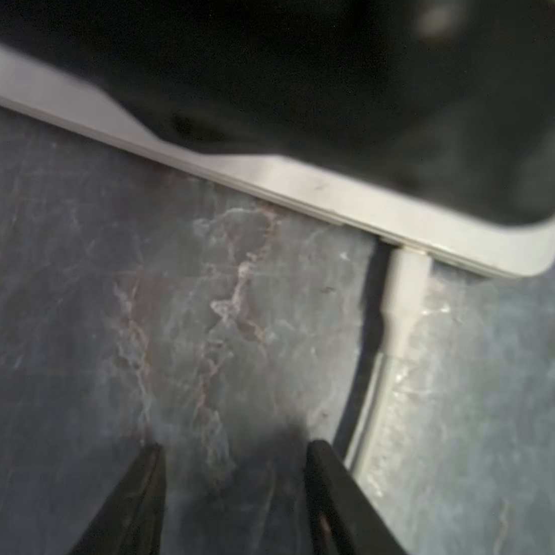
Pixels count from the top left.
[request] Is the charger plug at pixel column 407, row 280 inside 4.1 cm of the manipulator's finger tips? (Y/N)
[reply] N.
